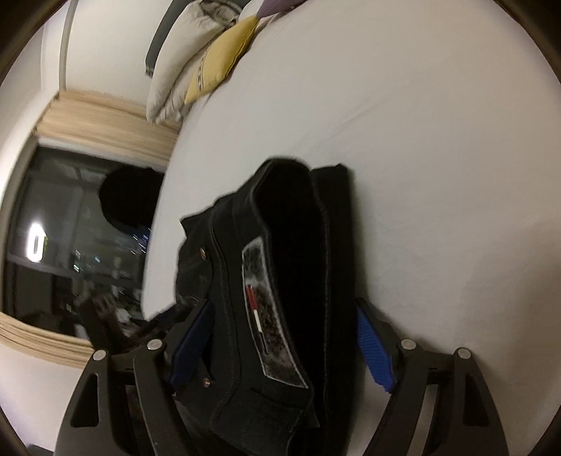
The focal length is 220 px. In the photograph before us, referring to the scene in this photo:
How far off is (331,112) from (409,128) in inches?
3.01

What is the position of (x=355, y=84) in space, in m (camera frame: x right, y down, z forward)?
(0.063, -0.132, 0.138)

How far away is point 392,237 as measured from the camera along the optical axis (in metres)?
0.103

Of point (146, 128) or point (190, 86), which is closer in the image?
point (190, 86)

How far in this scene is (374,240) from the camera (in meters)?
0.111

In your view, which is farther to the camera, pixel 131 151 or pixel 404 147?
pixel 131 151

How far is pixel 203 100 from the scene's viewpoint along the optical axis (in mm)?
896

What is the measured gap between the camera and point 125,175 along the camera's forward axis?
150.5 centimetres

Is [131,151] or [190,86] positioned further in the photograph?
[131,151]

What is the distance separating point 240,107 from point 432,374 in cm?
44.9

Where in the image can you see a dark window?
(70, 239)

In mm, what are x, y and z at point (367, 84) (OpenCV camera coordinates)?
(69, -126, 128)

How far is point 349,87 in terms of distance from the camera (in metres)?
0.144

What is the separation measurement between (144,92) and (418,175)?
2.658m

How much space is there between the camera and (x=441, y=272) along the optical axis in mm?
79

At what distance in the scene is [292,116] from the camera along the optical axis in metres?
0.201

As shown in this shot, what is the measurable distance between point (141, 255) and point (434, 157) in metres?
2.711

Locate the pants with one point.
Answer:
(280, 263)

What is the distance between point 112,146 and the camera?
1.552 metres
